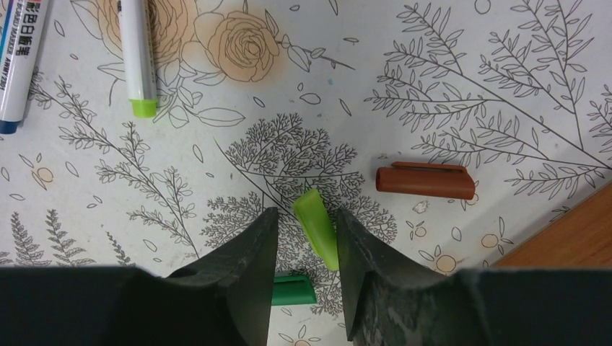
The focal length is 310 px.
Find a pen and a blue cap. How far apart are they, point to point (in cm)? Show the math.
Pen: at (134, 81), depth: about 12.2 cm
Blue cap: at (7, 125), depth: about 13.2 cm
Gap across the image: about 6.2 cm
Depth gap = 13.2 - 12.2 = 1.0 cm
Straight-line distance = sqrt(gap across the image^2 + depth gap^2) = sqrt(6.2^2 + 1.0^2) = 6.3 cm
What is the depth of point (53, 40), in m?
0.127
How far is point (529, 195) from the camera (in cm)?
14.7
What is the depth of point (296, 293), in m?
0.159
